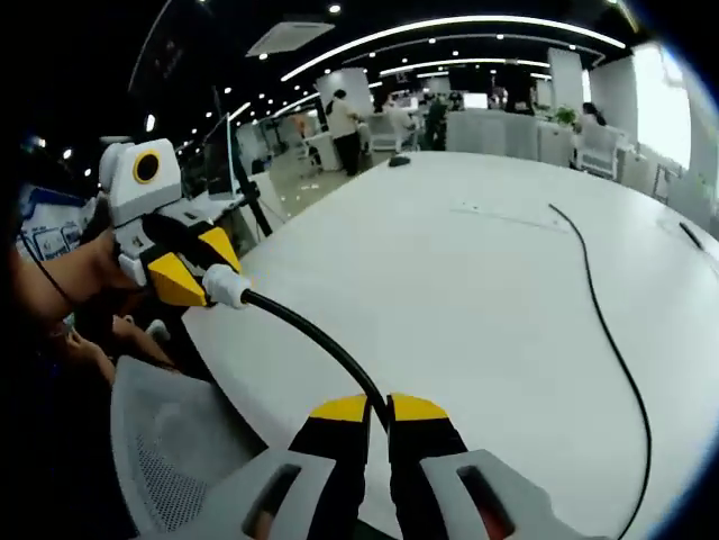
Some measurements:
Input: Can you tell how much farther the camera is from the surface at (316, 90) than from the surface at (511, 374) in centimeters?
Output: Approximately 406 centimetres.
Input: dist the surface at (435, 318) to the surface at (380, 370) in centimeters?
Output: Looks like 10 centimetres.
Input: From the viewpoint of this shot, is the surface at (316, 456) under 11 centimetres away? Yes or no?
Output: Yes
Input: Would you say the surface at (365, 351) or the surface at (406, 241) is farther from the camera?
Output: The surface at (406, 241), it's more distant.
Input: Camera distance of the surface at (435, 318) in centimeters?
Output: About 31 centimetres from the camera.
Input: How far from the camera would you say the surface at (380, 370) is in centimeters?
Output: 27 centimetres.
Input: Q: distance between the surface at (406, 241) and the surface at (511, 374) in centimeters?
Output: Somewhere around 32 centimetres.
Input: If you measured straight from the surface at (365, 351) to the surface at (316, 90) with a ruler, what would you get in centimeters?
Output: 623 centimetres or so.
